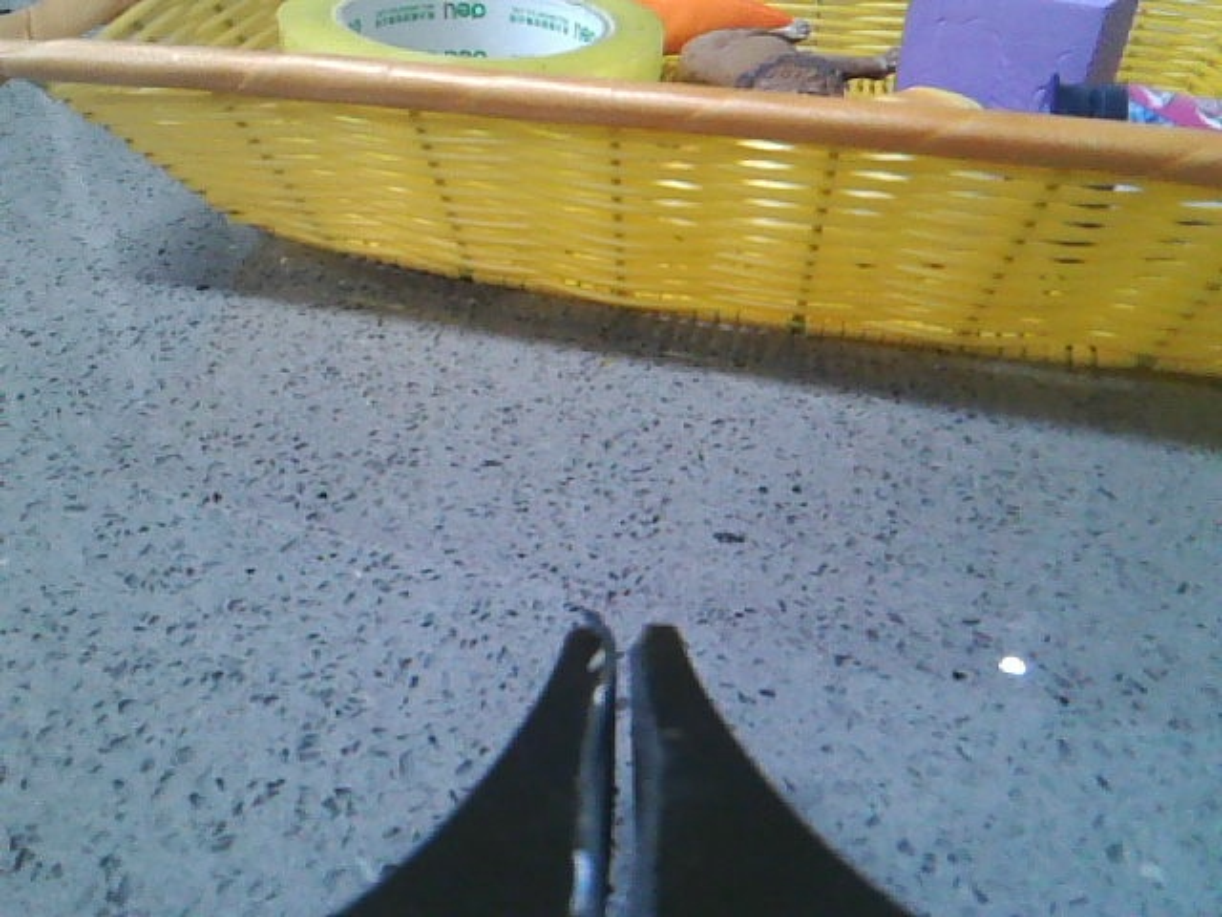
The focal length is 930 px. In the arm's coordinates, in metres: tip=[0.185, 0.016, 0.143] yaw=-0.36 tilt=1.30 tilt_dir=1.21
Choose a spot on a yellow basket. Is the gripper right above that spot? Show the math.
Yellow basket: at (1033, 237)
Spot straight below the gripper: (622, 858)
Offset right in the image ≈ 0.089 m
Offset up in the image ≈ 0.106 m
Image right, in the arm's axes = (cos(yaw), sin(yaw)) = (cos(-0.36), sin(-0.36)) = (0.936, -0.352)
Image up, in the arm's axes = (-sin(yaw), cos(yaw)) = (0.352, 0.936)
Move = offset right × image right + offset up × image up = 0.089 × (0.936, -0.352) + 0.106 × (0.352, 0.936) = (0.121, 0.068) m
New position = tip + move = (0.185, 0.016) + (0.121, 0.068) = (0.306, 0.084) m
Distance to move = √(0.121² + 0.068²) = 0.139 m
Lined up (within 0.02 m)? 0.139 ≥ 0.02, so no
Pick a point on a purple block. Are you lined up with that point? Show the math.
Purple block: at (995, 52)
Spot straight below the gripper: (622, 858)
Offset right in the image ≈ 0.128 m
Offset up in the image ≈ 0.245 m
Image right, in the arm's axes = (cos(yaw), sin(yaw)) = (cos(-0.36), sin(-0.36)) = (0.936, -0.352)
Image up, in the arm's axes = (-sin(yaw), cos(yaw)) = (0.352, 0.936)
Move = offset right × image right + offset up × image up = 0.128 × (0.936, -0.352) + 0.245 × (0.352, 0.936) = (0.206, 0.184) m
New position = tip + move = (0.185, 0.016) + (0.206, 0.184) = (0.391, 0.200) m
Distance to move = √(0.206² + 0.184²) = 0.276 m
Lined up (within 0.02 m)? 0.276 ≥ 0.02, so no
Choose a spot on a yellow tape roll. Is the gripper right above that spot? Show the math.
Yellow tape roll: at (527, 37)
Spot straight below the gripper: (622, 858)
Offset right in the image ≈ -0.025 m
Offset up in the image ≈ 0.261 m
Image right, in the arm's axes = (cos(yaw), sin(yaw)) = (cos(-0.36), sin(-0.36)) = (0.936, -0.352)
Image up, in the arm's axes = (-sin(yaw), cos(yaw)) = (0.352, 0.936)
Move = offset right × image right + offset up × image up = -0.025 × (0.936, -0.352) + 0.261 × (0.352, 0.936) = (0.068, 0.253) m
New position = tip + move = (0.185, 0.016) + (0.068, 0.253) = (0.253, 0.269) m
Distance to move = √(0.068² + 0.253²) = 0.262 m
Lined up (within 0.02 m)? 0.262 ≥ 0.02, so no
